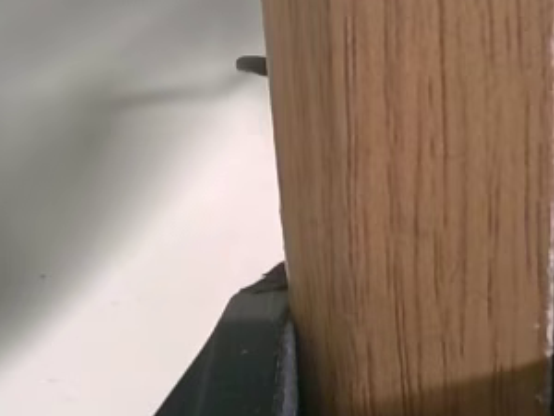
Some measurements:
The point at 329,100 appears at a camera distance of 0.08 metres.
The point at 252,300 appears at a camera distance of 0.09 metres.
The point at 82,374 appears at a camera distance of 0.25 metres.
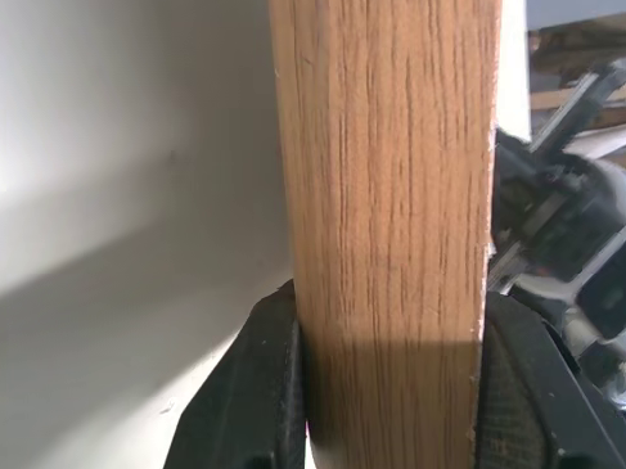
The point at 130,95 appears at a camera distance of 0.11 metres.
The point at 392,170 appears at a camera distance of 0.07 metres.
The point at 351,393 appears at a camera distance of 0.07 metres.
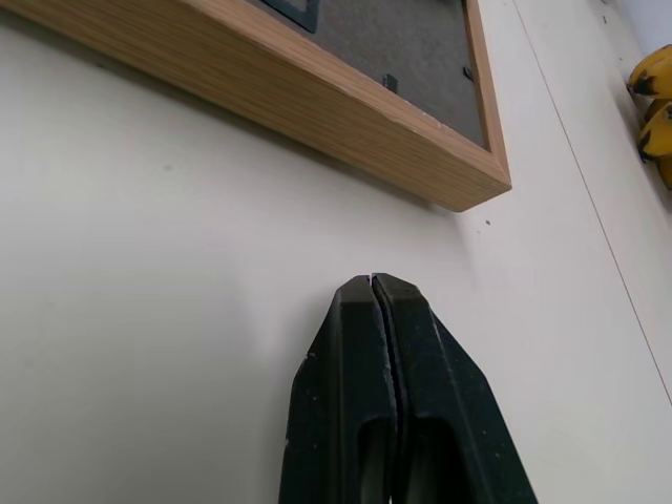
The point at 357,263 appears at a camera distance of 0.12 metres.
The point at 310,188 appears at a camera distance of 0.11 metres.
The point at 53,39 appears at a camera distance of 0.08 metres.
